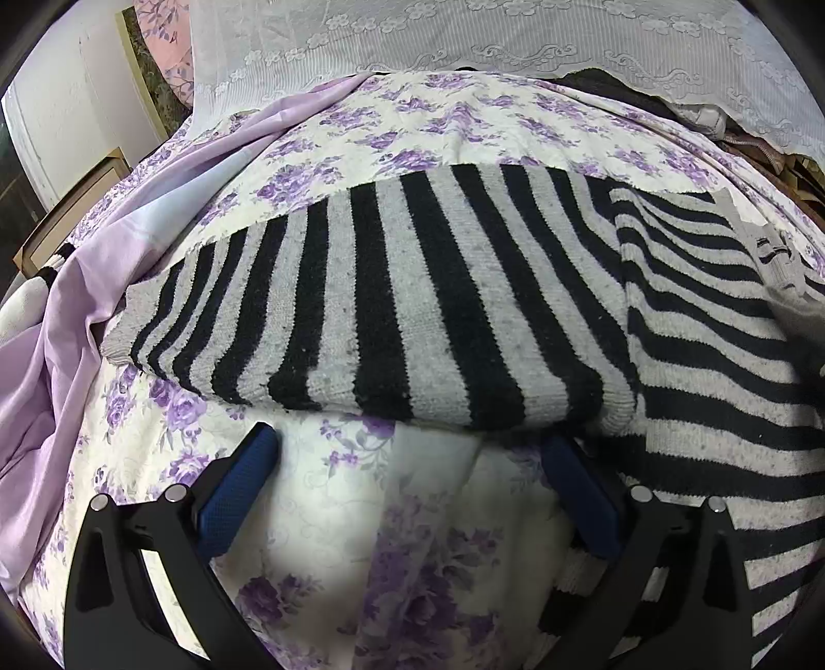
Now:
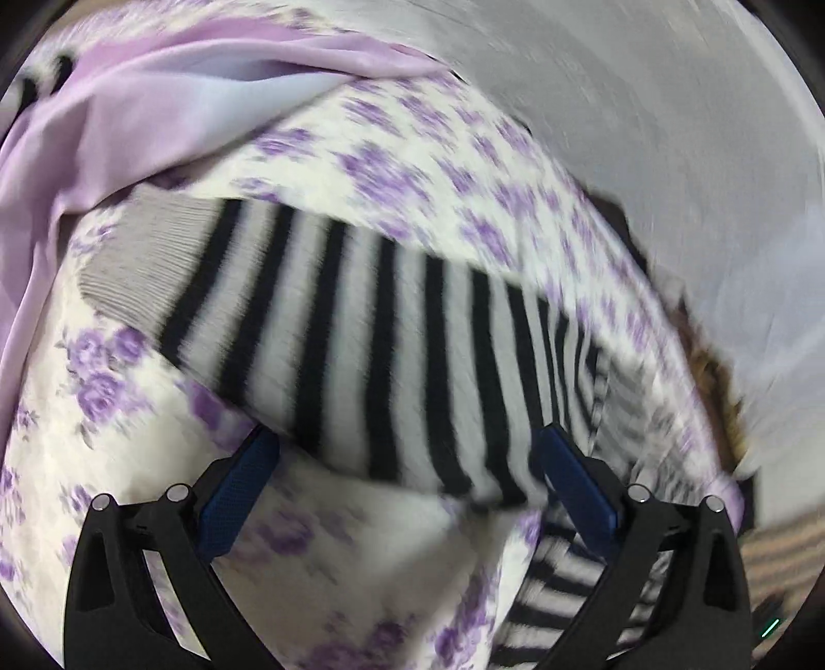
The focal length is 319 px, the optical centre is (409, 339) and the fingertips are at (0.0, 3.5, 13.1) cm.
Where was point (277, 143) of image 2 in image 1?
[213, 213]
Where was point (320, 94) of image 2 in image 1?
[249, 161]
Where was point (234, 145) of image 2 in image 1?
[185, 231]
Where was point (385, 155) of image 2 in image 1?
[302, 167]
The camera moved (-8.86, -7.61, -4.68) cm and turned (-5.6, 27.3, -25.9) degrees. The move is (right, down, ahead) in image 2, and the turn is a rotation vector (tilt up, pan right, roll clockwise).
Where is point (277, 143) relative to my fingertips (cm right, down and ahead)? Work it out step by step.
Same point in image 1: (213, 213)
Lens distortion: too large to triangulate
Depth by eye: about 16.3 cm
Right of the camera: about -8.4 cm
Down from the camera: about -12.6 cm
From the fingertips = (right, down, depth) - fingertips = (-8.4, -12.6, 16.3) - (0.0, 3.5, 13.1) = (-8.4, -16.1, 3.2) cm
Is that point where the fingertips would close? no
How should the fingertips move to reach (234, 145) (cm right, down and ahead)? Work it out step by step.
Same point in image 1: (185, 231)
Lens distortion: too large to triangulate
Depth by eye: about 14.5 cm
Right of the camera: about -10.6 cm
Down from the camera: about -11.8 cm
From the fingertips = (right, down, depth) - fingertips = (-10.6, -11.8, 14.5) - (0.0, 3.5, 13.1) = (-10.6, -15.3, 1.4) cm
Is that point where the fingertips would close? no
